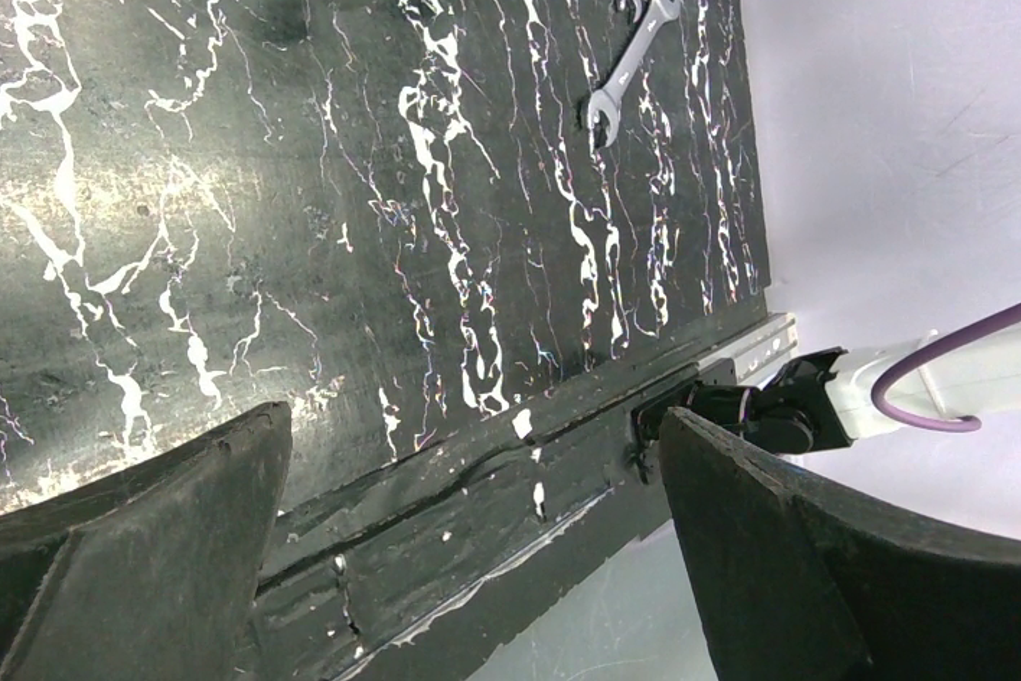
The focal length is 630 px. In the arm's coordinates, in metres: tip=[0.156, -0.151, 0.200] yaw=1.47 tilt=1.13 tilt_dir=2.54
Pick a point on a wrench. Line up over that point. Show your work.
Wrench: at (613, 94)
Spot straight below the gripper: (177, 391)
Offset right in the picture ≈ 0.338 m
Offset up in the picture ≈ 0.240 m
Picture right, in the arm's axes = (cos(yaw), sin(yaw)) = (cos(1.47), sin(1.47)) = (0.101, 0.995)
Picture up, in the arm's axes = (-sin(yaw), cos(yaw)) = (-0.995, 0.101)
Move = offset right * picture right + offset up * picture up = 0.338 * (0.101, 0.995) + 0.240 * (-0.995, 0.101) = (-0.205, 0.361) m
Goal = tip + move = (0.156, -0.151) + (-0.205, 0.361) = (-0.049, 0.210) m
Length of the move = sqrt((-0.205)^2 + 0.361^2) = 0.415 m
Lined up already (within 0.02 m)? 0.415 >= 0.02, so no
